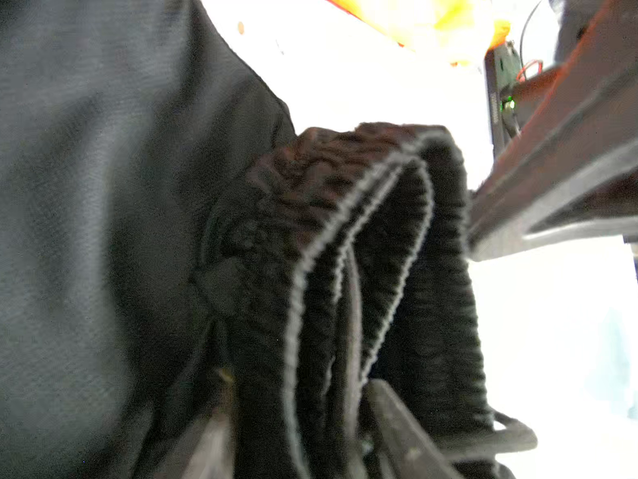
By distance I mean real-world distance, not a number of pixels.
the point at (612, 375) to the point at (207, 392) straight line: 590 millimeters
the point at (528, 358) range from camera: 285 millimeters
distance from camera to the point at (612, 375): 435 millimeters
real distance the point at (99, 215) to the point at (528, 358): 360 millimeters
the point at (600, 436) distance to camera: 371 millimeters
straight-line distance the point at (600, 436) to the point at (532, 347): 204 millimeters
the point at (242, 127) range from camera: 125 millimeters
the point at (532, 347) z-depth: 292 millimeters
